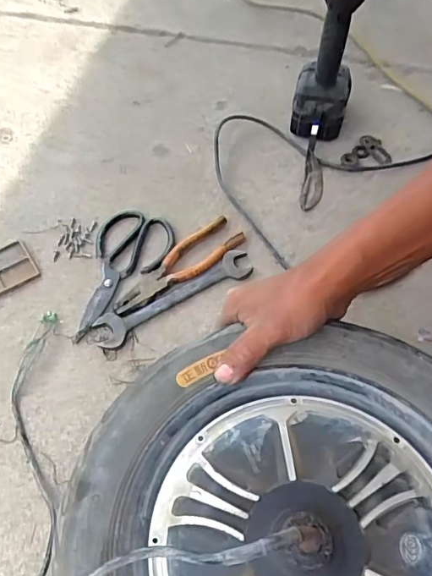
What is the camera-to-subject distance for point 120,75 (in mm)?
775

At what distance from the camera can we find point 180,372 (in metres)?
0.403

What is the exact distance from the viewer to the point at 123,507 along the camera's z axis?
1.174 ft

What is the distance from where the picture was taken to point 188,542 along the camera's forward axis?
0.327 meters

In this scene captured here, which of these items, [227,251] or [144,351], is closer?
[144,351]

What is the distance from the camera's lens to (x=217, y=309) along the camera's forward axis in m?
0.598

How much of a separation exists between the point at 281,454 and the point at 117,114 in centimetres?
58.7

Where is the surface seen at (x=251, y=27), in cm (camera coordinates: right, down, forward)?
(5.5, -41.2, 79.8)

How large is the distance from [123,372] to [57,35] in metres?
0.581

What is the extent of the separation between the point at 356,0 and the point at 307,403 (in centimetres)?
45.0

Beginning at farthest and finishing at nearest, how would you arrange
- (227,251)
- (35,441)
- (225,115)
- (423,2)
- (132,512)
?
(423,2) → (225,115) → (227,251) → (35,441) → (132,512)

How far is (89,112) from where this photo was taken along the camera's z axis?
752 millimetres

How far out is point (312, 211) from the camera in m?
0.675

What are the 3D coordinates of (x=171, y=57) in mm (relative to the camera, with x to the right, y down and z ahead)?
(-72, -365, 794)

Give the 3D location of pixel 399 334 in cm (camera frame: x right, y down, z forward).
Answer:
(21.8, 5.6, 58.8)

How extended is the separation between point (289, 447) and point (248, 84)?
0.590 m

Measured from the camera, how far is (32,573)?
0.445m

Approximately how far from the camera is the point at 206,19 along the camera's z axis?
0.817 meters

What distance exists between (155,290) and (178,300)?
0.032m

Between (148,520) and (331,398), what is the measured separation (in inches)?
6.91

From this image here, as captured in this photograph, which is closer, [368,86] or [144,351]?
[144,351]

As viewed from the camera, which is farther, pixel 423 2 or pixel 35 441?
pixel 423 2

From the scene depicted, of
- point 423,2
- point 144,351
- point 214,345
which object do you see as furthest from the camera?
point 423,2
